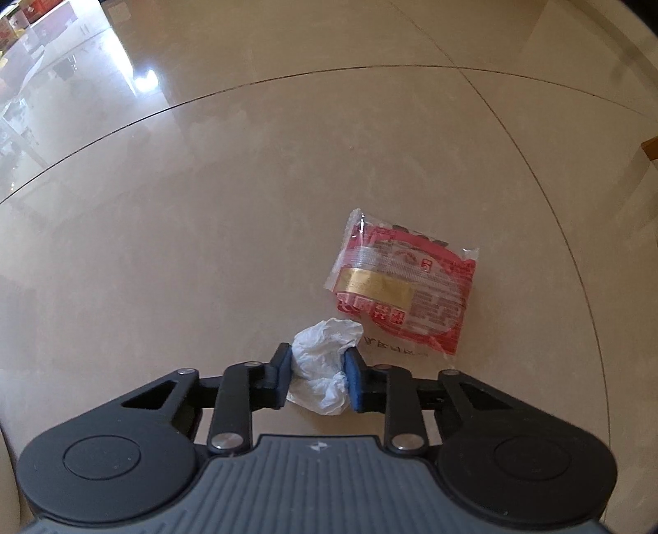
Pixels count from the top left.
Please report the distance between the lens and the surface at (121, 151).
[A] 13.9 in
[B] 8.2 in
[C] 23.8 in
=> [B]
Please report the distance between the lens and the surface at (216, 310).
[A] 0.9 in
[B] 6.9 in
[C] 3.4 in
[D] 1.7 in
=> [B]
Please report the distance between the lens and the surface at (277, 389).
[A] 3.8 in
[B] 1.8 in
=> [A]
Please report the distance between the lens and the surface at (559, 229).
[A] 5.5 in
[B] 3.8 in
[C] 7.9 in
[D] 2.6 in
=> [C]
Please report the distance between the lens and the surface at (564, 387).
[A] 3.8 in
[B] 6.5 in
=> [B]
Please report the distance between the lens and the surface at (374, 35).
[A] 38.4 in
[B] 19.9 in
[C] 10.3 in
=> [C]
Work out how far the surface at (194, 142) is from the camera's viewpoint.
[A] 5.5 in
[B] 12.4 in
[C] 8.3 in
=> [C]
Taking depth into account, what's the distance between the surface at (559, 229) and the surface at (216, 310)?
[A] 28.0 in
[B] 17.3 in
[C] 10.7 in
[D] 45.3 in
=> [C]
